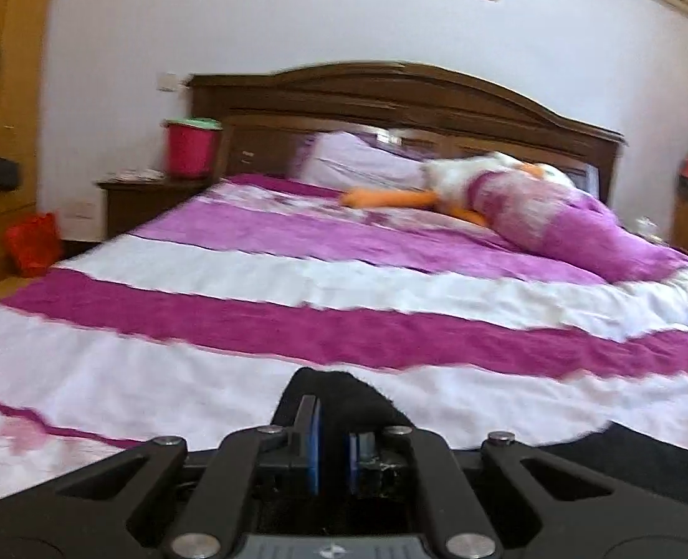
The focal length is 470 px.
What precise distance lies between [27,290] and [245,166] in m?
1.405

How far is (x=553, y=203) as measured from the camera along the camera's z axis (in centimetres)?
112.3

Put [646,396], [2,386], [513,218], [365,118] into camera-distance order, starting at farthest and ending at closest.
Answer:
[365,118]
[513,218]
[646,396]
[2,386]

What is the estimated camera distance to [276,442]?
9.9cm

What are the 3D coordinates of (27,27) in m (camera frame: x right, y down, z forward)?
(-1.604, -1.315, 1.717)

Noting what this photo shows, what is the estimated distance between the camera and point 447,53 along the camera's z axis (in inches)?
77.59

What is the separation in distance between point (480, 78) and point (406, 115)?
1.353ft

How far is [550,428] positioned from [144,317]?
0.557m

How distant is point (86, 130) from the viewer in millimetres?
2097

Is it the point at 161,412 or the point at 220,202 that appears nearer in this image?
the point at 161,412

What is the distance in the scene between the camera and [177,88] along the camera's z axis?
2038 millimetres

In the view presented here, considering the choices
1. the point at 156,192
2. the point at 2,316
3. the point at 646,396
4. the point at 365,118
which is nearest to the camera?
the point at 646,396

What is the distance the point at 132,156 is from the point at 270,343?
6.437ft

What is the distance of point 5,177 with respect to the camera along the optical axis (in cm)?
179.1

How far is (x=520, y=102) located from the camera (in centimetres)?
197.5

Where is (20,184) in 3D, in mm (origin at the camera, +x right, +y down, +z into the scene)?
(-1644, -502, 1926)

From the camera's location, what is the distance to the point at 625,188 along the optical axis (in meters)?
2.118

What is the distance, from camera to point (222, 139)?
1.987m

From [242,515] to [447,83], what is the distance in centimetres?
218.6

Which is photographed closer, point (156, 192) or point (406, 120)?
point (156, 192)

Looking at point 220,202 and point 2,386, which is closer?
point 2,386

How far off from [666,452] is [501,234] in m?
0.934

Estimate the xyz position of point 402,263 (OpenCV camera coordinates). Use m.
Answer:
(0.127, -0.036, 1.010)
